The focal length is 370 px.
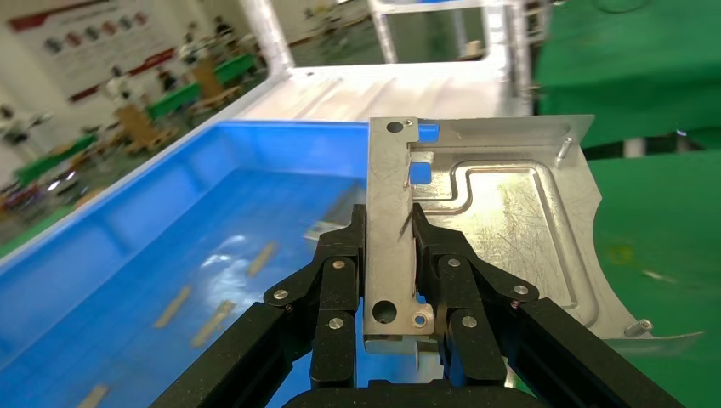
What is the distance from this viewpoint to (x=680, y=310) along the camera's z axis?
18.89 inches

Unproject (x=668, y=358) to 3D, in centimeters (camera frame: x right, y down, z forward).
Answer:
(36.8, 18.0, 43.9)

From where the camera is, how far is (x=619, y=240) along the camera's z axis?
0.599 meters

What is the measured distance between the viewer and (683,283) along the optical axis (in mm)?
508

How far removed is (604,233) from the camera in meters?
0.619

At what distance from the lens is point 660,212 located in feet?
2.024

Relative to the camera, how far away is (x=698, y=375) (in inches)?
16.43

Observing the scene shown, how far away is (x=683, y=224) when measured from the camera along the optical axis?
23.01 inches

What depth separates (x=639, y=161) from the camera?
0.736 m

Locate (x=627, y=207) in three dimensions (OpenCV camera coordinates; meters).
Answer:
(0.470, -0.001, 0.648)

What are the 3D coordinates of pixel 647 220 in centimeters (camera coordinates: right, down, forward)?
(47.8, 2.0, 61.2)

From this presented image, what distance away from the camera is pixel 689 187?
642 millimetres
